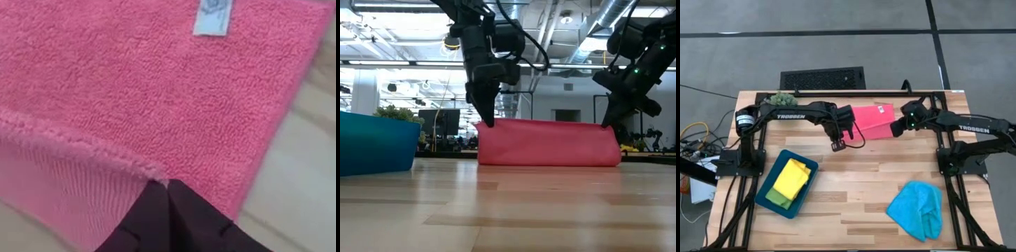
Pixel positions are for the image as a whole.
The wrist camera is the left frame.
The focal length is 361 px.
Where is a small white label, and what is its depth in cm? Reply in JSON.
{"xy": [214, 6], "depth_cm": 22.5}
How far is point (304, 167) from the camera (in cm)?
18.6
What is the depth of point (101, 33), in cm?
24.0
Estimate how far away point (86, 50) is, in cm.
23.9
